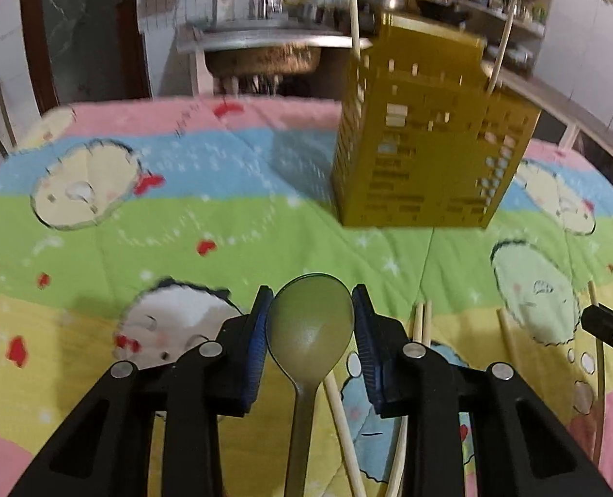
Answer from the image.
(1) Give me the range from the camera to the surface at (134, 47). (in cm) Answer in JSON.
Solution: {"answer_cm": 98.9}
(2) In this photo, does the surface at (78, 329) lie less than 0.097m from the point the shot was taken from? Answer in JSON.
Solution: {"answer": false}
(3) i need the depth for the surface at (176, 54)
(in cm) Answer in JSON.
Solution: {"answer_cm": 110.0}
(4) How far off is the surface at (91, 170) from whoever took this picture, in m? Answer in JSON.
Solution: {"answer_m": 0.256}
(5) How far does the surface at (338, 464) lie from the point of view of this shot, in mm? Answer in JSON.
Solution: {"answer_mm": 130}
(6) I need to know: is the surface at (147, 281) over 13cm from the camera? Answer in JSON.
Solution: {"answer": true}
